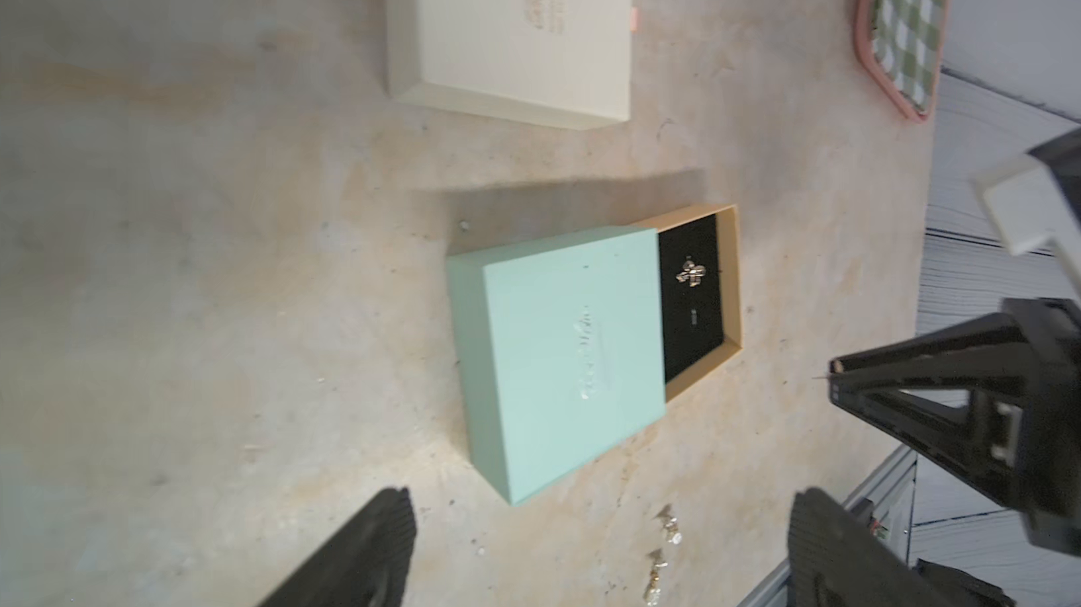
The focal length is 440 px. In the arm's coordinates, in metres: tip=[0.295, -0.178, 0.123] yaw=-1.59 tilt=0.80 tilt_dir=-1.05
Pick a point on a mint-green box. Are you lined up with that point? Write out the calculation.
Mint-green box: pixel (557, 302)
Where the gripper would land if lowered vertically: (408, 366)
Offset right in the image ≈ 0.046 m
Offset up in the image ≈ 0.023 m
Image right, in the arm's axes = (cos(yaw), sin(yaw)) = (cos(-1.59), sin(-1.59)) = (-0.019, -1.000)
Image up, in the arm's axes = (-sin(yaw), cos(yaw)) = (1.000, -0.019)
Move = offset right × image right + offset up × image up = 0.046 × (-0.019, -1.000) + 0.023 × (1.000, -0.019) = (0.022, -0.046) m
Goal = tip + move = (0.295, -0.178) + (0.022, -0.046) = (0.317, -0.224) m
Distance to move = √(0.022² + (-0.046)²) = 0.051 m
Lined up (within 0.02 m)? 0.051 ≥ 0.02, so no
